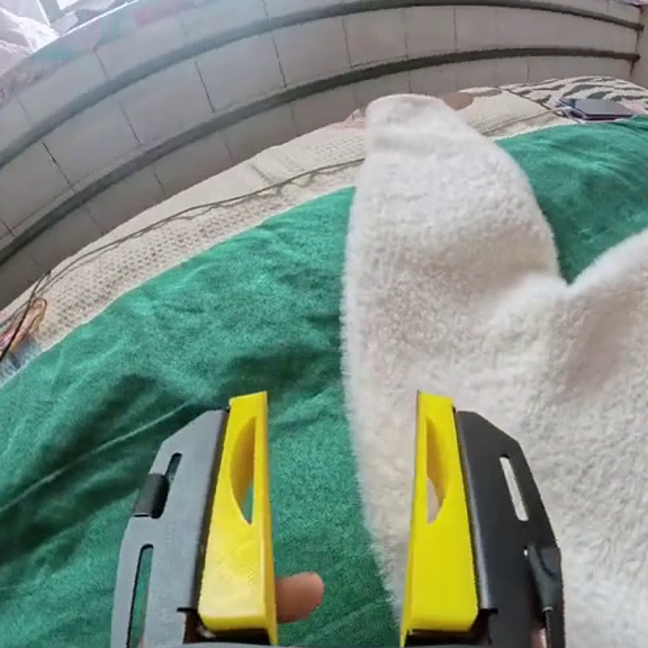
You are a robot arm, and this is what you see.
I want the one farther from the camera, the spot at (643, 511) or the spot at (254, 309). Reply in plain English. The spot at (254, 309) is the farther one.
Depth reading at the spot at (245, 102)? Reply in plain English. The depth is 100.1 cm.
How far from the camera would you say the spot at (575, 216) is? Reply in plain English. Depth: 32.1 cm.
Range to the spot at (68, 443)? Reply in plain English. Looks like 24.8 cm.
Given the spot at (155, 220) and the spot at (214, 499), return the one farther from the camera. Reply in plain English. I'd go with the spot at (155, 220).
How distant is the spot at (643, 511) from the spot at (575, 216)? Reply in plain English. Around 29.2 cm.
